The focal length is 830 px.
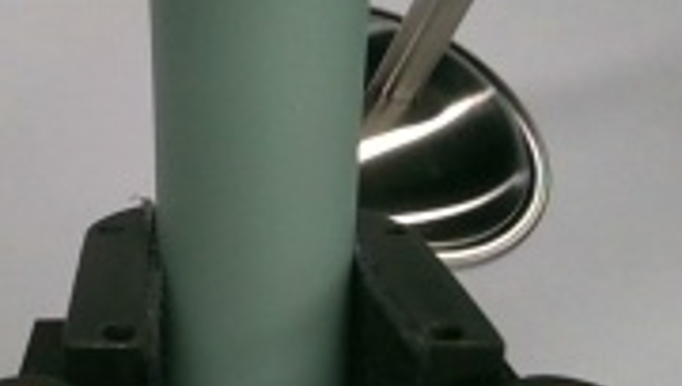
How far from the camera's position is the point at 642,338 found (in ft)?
1.067

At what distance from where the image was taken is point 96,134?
0.295m

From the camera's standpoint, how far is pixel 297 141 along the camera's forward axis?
82mm

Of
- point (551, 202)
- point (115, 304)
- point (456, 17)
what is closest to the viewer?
point (115, 304)

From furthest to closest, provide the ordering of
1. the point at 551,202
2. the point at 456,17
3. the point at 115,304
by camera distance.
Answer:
the point at 551,202, the point at 456,17, the point at 115,304

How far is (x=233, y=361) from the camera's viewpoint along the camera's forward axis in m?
0.087

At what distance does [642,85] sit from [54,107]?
28.1cm

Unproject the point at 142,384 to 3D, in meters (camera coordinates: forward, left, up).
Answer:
(0.071, 0.018, -0.017)

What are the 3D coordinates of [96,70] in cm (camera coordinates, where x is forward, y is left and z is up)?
(31.7, 9.6, 4.9)

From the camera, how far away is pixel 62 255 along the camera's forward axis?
0.845 ft

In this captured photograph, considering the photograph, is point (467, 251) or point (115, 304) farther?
point (467, 251)

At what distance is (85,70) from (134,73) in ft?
0.065

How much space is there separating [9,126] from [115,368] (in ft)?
0.781

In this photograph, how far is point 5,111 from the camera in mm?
287

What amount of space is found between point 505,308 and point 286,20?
248 millimetres

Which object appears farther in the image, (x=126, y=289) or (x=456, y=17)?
(x=456, y=17)

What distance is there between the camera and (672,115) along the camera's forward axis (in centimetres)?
42.3

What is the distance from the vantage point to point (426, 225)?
0.319 m

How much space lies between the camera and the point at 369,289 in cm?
8.9

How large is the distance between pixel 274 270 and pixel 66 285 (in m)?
0.187

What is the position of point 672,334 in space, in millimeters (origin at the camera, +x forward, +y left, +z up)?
(332, -118, -53)

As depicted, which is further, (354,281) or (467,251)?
(467,251)
